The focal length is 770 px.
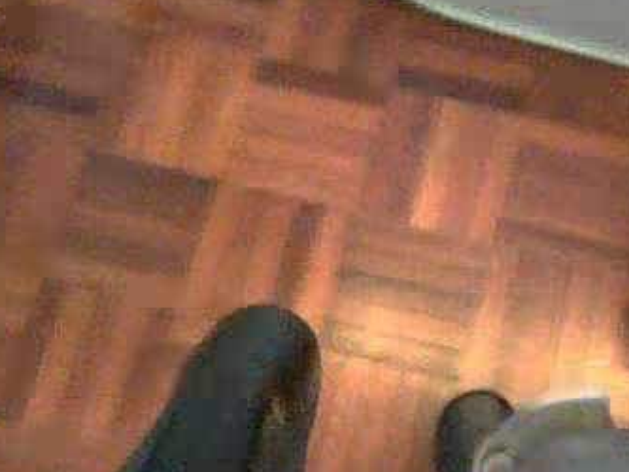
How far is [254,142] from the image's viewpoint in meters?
0.694

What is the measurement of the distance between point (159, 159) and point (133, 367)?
181mm

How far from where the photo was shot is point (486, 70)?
67.9cm

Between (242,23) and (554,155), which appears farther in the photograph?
(242,23)

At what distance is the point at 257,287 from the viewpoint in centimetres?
66.2

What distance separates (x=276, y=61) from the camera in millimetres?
709

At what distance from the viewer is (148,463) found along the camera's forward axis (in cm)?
6.9

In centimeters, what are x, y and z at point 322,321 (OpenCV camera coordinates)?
(0.7, 7.2, 64.6)

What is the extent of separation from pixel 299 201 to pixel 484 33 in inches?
8.74

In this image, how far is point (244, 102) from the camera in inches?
27.75

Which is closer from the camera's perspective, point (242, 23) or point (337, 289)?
point (337, 289)

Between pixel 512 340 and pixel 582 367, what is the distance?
0.203ft

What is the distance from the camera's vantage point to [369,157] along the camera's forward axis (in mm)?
676

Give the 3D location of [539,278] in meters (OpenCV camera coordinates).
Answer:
(0.189, 0.035, 0.631)

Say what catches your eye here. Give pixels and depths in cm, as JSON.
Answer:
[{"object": "reddish parquet floor", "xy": [203, 140], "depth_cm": 70.2}]

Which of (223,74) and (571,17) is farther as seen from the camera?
(223,74)

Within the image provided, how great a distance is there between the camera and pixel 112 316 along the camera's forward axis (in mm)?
673

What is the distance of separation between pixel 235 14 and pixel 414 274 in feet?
0.940
